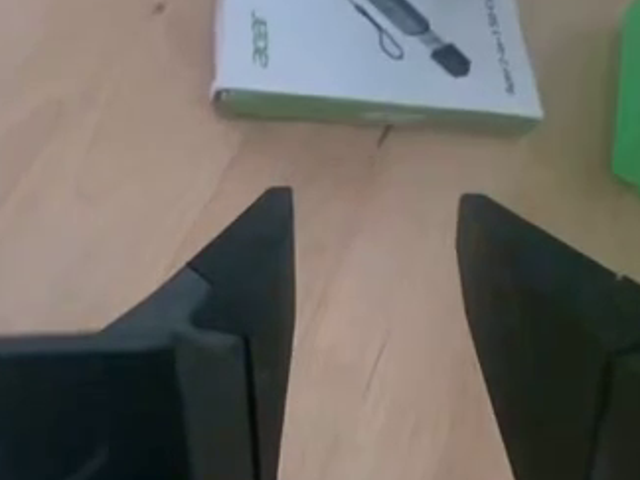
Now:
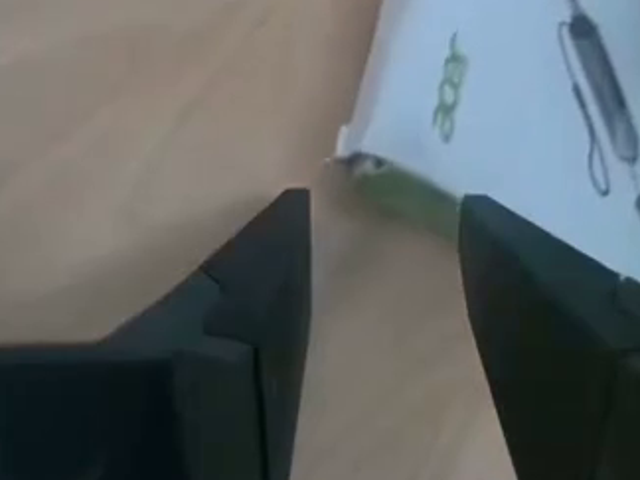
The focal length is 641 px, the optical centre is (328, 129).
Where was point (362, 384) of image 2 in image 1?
hidden
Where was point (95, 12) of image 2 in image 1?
[26, 99]
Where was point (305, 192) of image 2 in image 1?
moved
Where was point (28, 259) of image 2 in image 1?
[28, 228]
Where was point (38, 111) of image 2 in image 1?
[11, 156]
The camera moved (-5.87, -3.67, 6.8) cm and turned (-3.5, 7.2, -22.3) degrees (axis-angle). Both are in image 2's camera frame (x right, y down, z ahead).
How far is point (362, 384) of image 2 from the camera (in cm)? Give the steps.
Same point in image 1: hidden, so can't triangulate
Estimated depth ≈ 11.2 cm
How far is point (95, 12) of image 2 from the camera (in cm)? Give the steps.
Same point in image 1: (26, 99)
Lens distortion: small
Corrected for the turn = (26, 99) rotated by (3.5, -7.2, 22.3) degrees = (-35, -81)
Parallax in x = -35 - 95 = -130 px
Pixels from centre = -35 - 328 = -363 px
Depth = (focal length * move right - pixels from centre * move ahead) / parallax = (641 * (-5.87) - (-363) * 6.8) / (-130) = (-3762.67 - (-2468.4)) / (-130) = -1294.27 / (-130) = 10.0 cm
